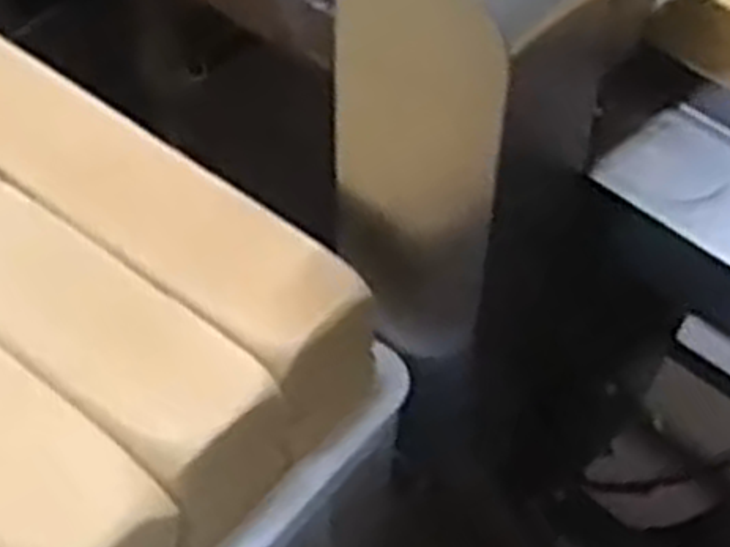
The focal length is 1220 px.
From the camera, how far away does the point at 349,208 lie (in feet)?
2.147

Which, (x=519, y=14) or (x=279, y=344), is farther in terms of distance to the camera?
(x=279, y=344)

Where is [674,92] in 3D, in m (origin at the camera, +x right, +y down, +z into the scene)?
(0.160, -0.094, 0.647)

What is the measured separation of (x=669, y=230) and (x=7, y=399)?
33.0 centimetres

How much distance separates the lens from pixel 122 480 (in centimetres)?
55.7

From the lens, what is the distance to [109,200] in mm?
656

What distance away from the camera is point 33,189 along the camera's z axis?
660mm

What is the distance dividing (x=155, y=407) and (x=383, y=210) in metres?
0.158

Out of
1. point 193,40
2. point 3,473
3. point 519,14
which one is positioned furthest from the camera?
point 193,40

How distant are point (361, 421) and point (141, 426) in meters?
0.138

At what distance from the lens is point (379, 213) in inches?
25.23

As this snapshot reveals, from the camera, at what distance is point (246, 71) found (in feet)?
2.958

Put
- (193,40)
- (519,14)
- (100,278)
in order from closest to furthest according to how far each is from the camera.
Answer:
(519,14) < (100,278) < (193,40)

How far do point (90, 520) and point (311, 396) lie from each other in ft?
0.438

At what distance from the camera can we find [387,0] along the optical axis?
0.536 metres

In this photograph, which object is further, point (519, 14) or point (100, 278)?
point (100, 278)

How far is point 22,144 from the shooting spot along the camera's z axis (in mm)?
680

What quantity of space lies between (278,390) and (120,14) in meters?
0.445

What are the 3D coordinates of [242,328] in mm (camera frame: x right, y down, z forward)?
(-62, 28, 613)

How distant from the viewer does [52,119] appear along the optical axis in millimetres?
692

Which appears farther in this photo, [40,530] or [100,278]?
[100,278]

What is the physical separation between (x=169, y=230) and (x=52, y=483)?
0.154 meters

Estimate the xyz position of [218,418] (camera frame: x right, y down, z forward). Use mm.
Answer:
(-69, 68, 572)
